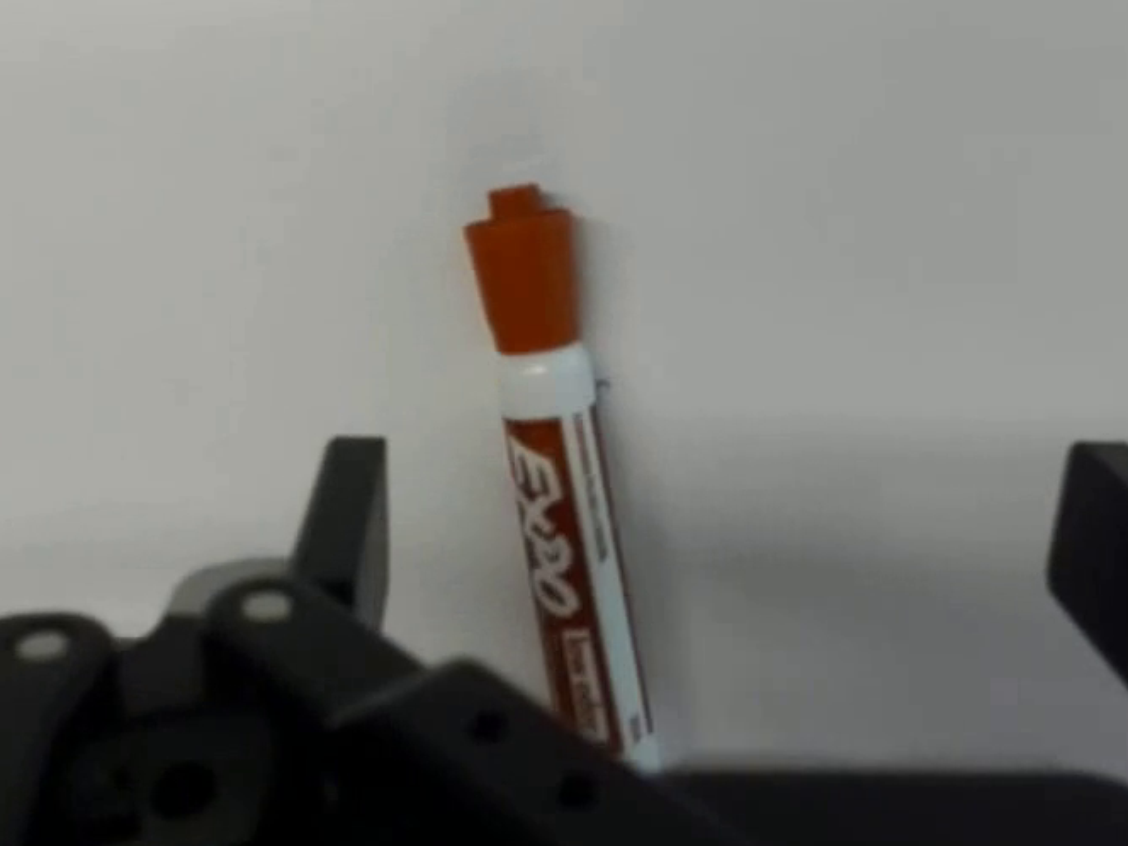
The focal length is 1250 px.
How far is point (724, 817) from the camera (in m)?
0.086
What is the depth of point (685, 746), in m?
0.248
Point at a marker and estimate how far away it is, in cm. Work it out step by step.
Location: (522, 238)
Edges: (513, 488), (605, 473)
Apparent span = sqrt((605 - 513)^2 + (488 - 473)^2) = 93 px
Real span ≈ 1.6 cm
Depth = focal length * real span / apparent span = 1250 * 1.6 / 93 = 21.5 cm
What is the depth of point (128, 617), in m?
0.244
